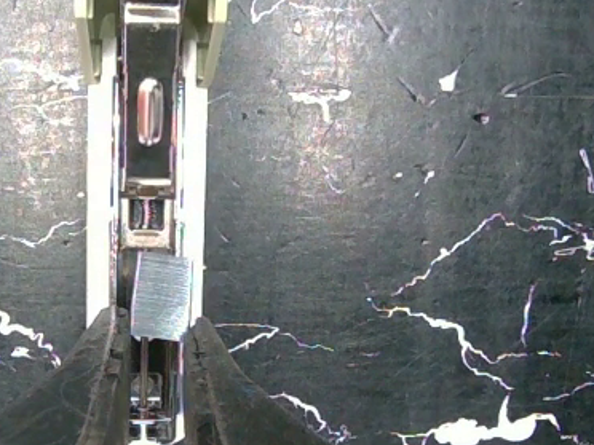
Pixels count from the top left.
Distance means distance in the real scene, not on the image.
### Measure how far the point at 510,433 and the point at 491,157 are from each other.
About 78 mm

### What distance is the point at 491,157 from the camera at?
About 200 mm

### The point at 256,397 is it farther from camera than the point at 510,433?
Nope

